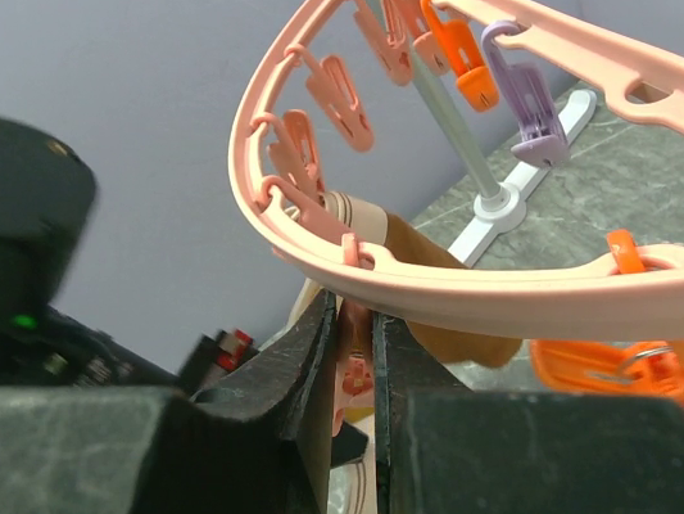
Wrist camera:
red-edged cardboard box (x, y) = Red-edged cardboard box not visible.
viewer distance to point (x=163, y=230) = 60.7cm.
